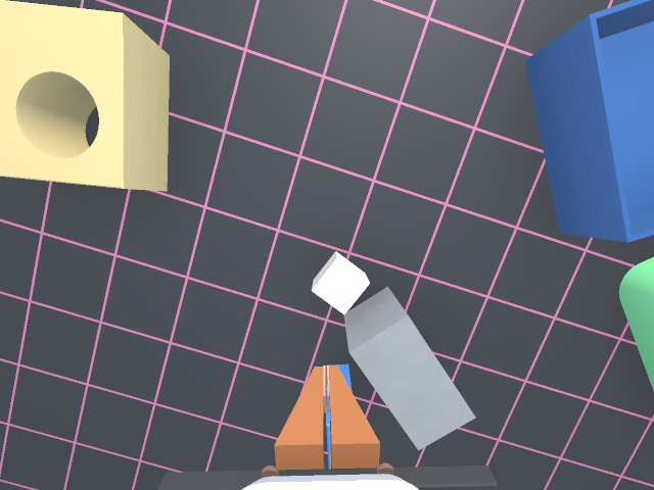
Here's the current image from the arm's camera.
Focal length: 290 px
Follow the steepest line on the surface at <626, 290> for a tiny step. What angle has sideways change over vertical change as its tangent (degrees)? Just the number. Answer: 0
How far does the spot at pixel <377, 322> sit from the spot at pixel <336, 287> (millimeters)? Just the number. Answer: 29
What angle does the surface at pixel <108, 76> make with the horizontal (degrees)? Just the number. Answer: 0
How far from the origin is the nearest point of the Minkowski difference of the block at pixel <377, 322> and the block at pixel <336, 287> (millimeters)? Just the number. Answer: 8
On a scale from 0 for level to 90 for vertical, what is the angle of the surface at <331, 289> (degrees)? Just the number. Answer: 0
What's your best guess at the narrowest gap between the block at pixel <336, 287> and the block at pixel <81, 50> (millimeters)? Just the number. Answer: 107
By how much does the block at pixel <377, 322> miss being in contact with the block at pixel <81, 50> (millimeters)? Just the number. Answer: 137
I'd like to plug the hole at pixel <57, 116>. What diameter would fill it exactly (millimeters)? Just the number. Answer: 39
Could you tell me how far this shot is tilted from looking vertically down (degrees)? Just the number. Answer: 9
